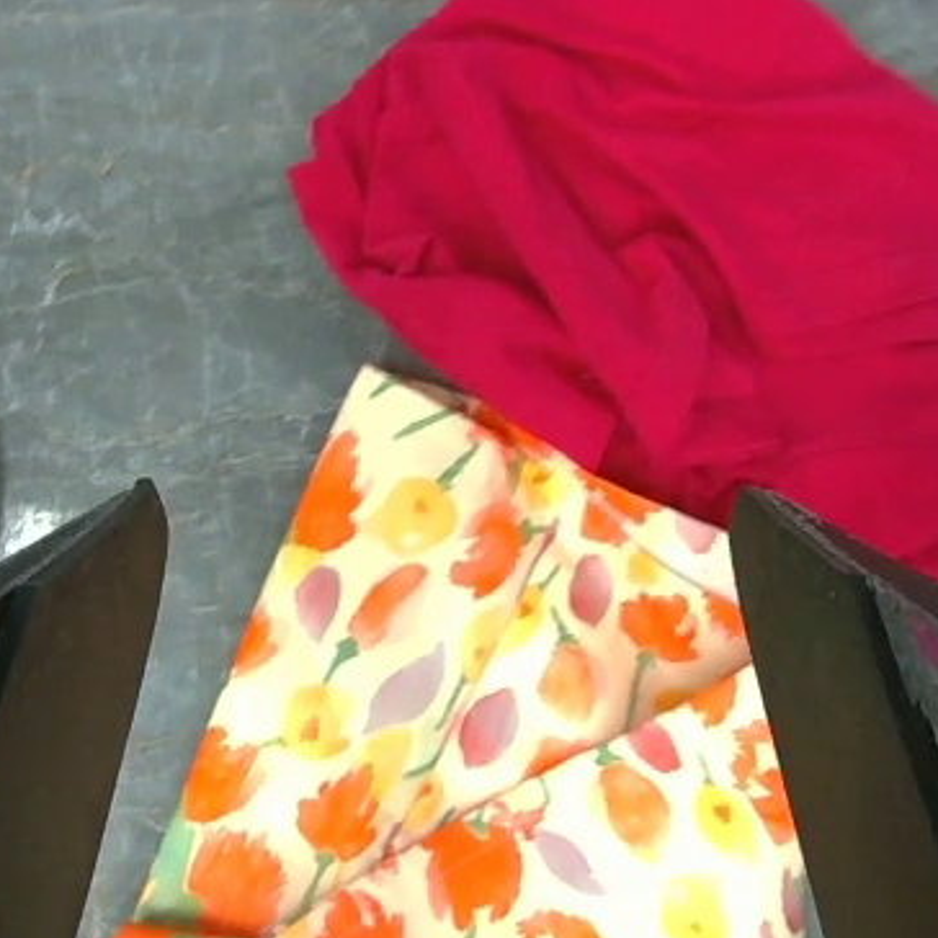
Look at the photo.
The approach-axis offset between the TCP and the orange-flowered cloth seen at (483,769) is 1.9 inches.
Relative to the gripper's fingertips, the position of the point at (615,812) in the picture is lower.
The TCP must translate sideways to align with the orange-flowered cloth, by 0.4 inches to the right.
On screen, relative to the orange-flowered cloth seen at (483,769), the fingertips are higher.
